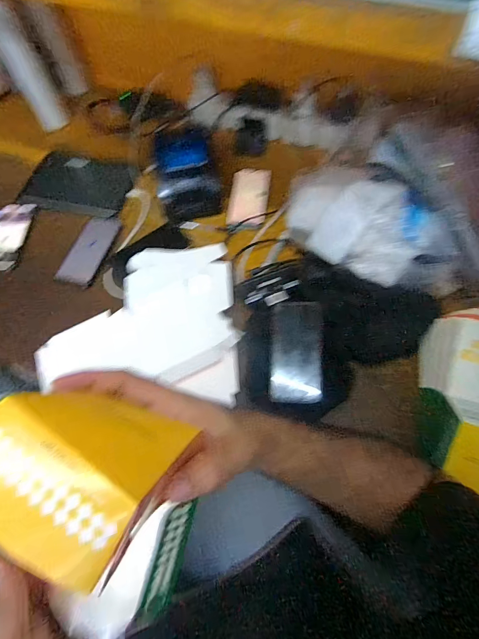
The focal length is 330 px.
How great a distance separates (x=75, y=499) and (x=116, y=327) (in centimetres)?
45.4

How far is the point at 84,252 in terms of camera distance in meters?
0.675

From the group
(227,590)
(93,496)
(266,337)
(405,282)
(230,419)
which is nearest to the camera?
(93,496)

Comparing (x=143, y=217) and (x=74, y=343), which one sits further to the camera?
(x=143, y=217)

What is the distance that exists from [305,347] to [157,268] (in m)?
0.305

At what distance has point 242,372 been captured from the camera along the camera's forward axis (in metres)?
0.551

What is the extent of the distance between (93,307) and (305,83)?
0.645 m

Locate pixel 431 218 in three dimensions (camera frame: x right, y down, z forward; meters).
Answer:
(0.275, -0.145, 0.479)

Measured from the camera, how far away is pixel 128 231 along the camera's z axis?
0.702 meters

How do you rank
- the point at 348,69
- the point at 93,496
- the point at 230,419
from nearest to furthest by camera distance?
the point at 93,496 < the point at 230,419 < the point at 348,69

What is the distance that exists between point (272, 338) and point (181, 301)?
0.175 metres

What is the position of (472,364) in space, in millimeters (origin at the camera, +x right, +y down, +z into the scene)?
(304, 59, 436)

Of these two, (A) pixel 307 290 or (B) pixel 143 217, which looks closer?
(A) pixel 307 290

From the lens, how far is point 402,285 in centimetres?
51.2

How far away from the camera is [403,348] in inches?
21.22

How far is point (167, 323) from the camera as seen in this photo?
585 mm

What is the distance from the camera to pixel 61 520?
0.155 m

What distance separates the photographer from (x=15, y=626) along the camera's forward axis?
0.219 meters

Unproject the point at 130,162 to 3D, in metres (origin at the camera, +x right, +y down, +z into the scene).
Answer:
(-0.253, -0.364, 0.772)

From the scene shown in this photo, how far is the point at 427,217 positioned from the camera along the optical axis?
0.482 m

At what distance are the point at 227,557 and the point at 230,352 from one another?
28.4 centimetres

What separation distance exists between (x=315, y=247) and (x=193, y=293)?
8.99 inches
